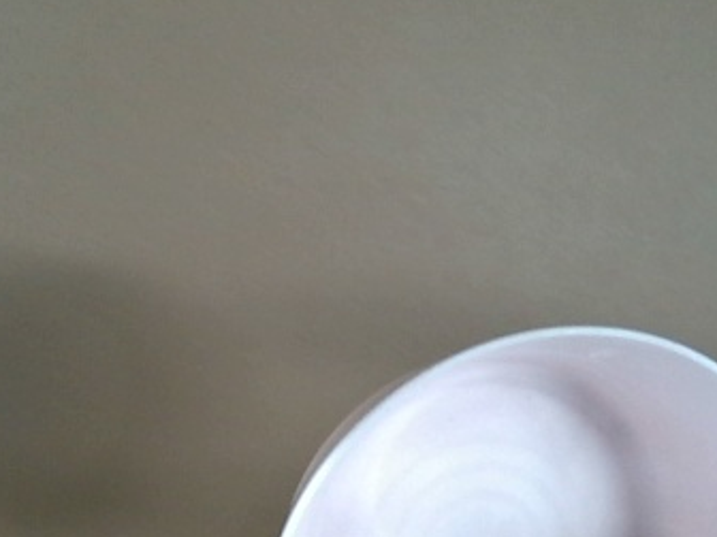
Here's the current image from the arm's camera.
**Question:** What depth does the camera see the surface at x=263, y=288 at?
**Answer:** It's about 36.3 cm away.

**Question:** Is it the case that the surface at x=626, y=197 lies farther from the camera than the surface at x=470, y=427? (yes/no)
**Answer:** Yes

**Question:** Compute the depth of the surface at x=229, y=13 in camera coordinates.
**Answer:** Around 34.8 cm.

